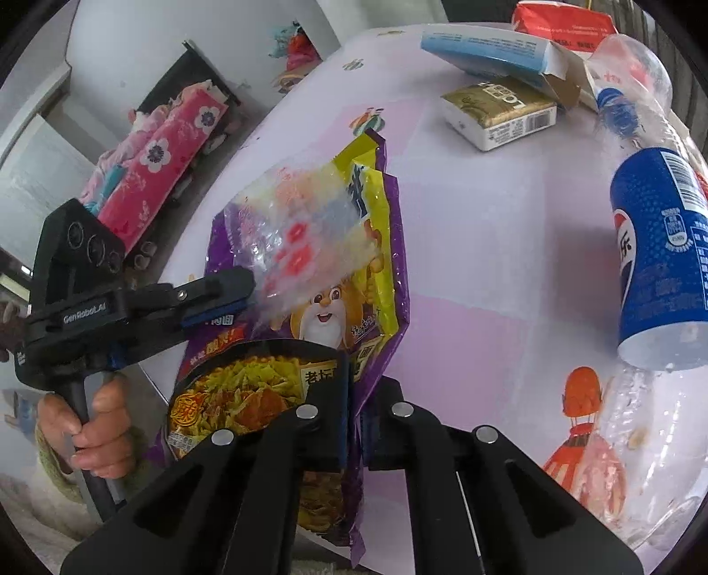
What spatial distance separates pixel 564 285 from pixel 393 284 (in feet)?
0.292

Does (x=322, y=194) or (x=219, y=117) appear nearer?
(x=322, y=194)

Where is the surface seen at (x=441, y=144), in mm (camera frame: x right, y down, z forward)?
(68, -110, 176)

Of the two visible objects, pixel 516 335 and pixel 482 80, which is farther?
pixel 482 80

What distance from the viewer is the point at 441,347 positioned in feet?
0.397

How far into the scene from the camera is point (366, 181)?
0.134 m

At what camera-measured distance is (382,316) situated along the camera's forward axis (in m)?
0.112

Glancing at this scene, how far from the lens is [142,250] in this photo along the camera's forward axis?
1.506 m

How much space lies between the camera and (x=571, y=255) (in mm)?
108

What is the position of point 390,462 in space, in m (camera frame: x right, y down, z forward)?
(0.010, 0.048, 0.064)

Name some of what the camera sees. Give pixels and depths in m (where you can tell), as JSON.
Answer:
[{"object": "cartoon-printed table", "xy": [478, 230], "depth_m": 0.137}, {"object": "small gold-and-white box", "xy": [500, 110], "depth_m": 0.132}, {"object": "empty Pepsi bottle", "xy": [659, 265]}, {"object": "blue-and-white box", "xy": [486, 48]}, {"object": "yellow snack bag", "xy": [376, 212], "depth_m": 0.127}, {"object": "crinkled clear plastic bag", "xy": [309, 220]}]

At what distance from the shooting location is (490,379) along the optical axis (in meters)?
0.105

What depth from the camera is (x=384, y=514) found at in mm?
95

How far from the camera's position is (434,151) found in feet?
0.579

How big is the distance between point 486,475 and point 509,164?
17.7cm

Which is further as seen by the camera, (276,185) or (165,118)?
(165,118)

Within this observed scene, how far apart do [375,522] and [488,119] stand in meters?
0.240

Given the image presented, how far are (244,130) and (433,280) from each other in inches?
88.71
